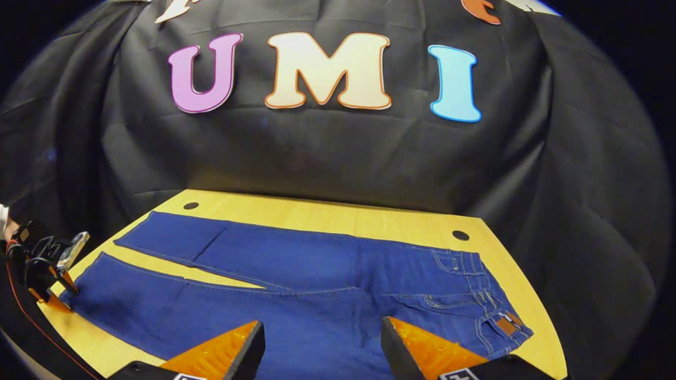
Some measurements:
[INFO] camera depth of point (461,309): 31.6 cm
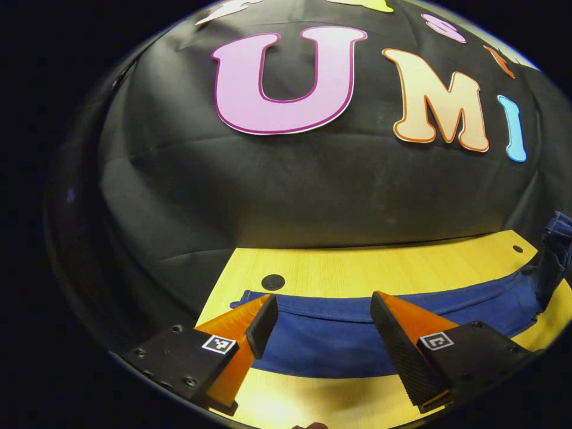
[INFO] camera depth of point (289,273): 27.5 cm
